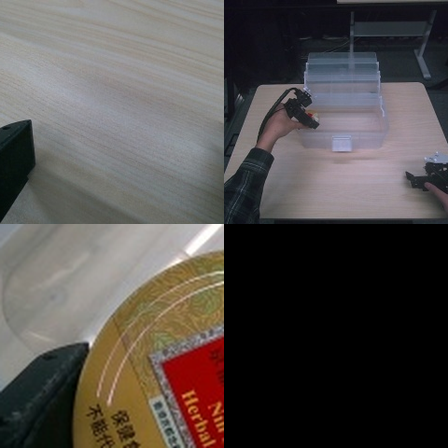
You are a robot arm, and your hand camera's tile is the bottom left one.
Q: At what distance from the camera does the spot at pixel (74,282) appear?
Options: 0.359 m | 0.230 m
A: 0.230 m
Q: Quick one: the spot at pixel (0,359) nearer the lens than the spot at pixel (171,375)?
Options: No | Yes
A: No
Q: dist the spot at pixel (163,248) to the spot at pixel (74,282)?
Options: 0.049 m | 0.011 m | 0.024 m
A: 0.049 m
